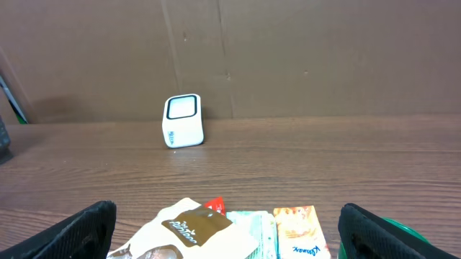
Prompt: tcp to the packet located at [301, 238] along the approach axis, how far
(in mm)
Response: 113 mm.

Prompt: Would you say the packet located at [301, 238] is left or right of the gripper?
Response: Right.

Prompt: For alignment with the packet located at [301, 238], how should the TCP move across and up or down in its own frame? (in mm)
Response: Right: 80 mm and down: 147 mm.

